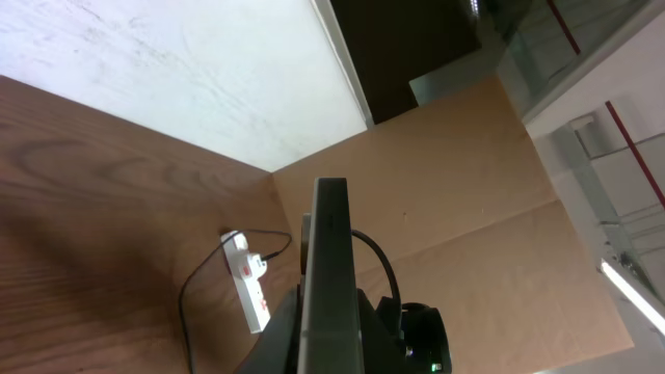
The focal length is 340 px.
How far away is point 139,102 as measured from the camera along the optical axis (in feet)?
1.720

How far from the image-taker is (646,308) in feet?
7.837

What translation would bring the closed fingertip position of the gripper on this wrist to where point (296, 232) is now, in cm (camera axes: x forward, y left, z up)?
(100.9, 12.5, -11.2)

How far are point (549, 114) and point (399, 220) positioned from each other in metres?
2.128

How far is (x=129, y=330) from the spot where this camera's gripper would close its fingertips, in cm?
42.8

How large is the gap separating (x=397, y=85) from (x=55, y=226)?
0.893 meters

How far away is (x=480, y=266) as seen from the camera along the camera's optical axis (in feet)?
3.097

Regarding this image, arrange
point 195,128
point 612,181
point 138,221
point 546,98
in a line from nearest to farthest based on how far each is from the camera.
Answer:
point 138,221 → point 195,128 → point 546,98 → point 612,181

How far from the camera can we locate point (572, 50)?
2.599 m

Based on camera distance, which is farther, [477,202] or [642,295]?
[642,295]

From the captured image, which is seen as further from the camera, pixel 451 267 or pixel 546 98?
pixel 546 98

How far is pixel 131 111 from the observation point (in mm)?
539

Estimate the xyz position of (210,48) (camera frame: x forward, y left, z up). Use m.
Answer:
(0.469, 0.175, 0.194)

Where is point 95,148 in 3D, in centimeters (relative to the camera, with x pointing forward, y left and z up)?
(47.0, 33.8, 5.5)

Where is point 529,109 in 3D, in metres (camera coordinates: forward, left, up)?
(2.486, -1.440, 0.578)

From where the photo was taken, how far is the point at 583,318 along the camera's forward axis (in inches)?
34.07

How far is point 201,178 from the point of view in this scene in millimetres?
709

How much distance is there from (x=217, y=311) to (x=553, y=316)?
84.6 centimetres

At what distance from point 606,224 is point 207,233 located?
3296 millimetres

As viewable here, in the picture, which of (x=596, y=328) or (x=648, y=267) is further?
(x=648, y=267)

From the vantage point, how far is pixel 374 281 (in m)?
1.006

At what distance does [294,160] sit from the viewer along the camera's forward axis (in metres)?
1.115

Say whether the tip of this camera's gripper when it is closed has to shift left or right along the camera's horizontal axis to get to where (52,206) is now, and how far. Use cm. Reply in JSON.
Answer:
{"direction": "left", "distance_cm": 32.1}

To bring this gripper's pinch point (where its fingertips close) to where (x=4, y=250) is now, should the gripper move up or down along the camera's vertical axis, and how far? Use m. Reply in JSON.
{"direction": "down", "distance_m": 0.027}

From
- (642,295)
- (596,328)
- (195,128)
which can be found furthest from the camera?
(642,295)

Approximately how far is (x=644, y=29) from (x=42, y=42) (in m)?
1.833

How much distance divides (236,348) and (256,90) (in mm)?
466
